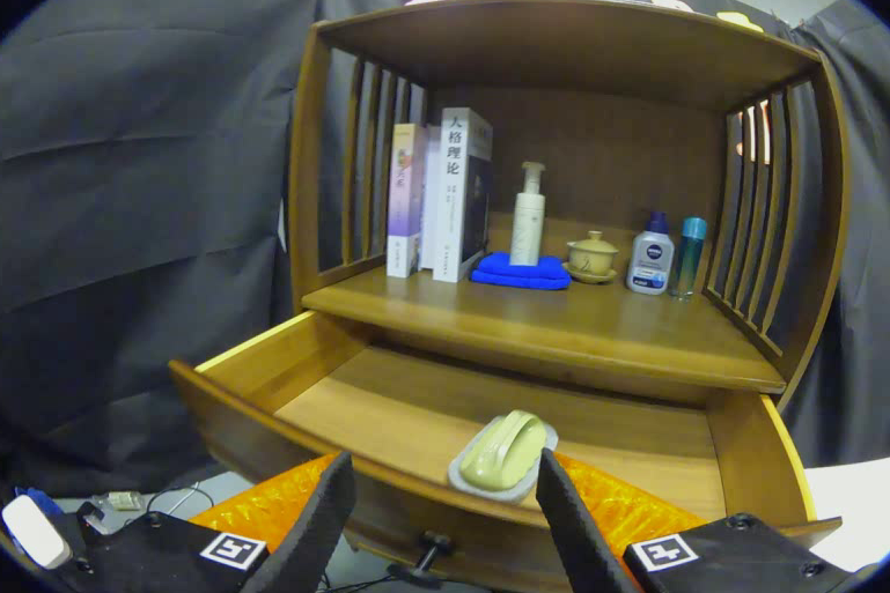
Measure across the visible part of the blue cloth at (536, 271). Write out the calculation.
Real size ≈ 12.5 cm
Edges: (477, 266), (569, 275)
Size in the image = √((569 - 477)² + (275 - 266)²) = 92 px
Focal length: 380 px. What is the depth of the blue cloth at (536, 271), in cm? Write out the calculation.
Distance from the camera = focal length × real size / size in the image = 380 × 12.5 / 92 = 51.6 cm
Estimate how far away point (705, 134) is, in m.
0.476
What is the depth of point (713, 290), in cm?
51.8
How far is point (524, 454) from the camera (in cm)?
30.5
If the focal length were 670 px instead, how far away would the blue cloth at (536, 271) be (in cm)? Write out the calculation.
Distance from the camera = focal length × real size / size in the image = 670 × 12.5 / 92 = 91.0 cm
